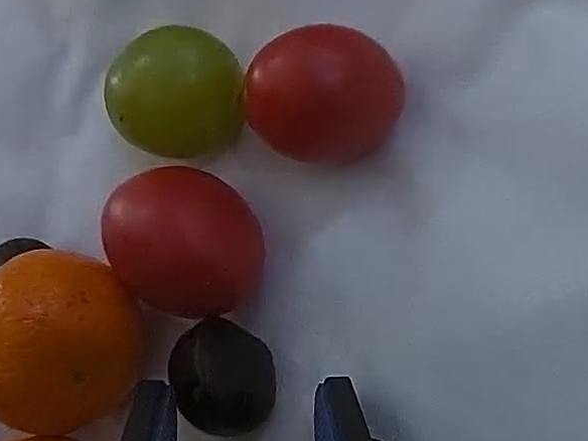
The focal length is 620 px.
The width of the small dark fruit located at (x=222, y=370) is 0.9 inches.
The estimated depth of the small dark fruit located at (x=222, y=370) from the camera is 4.8 inches.
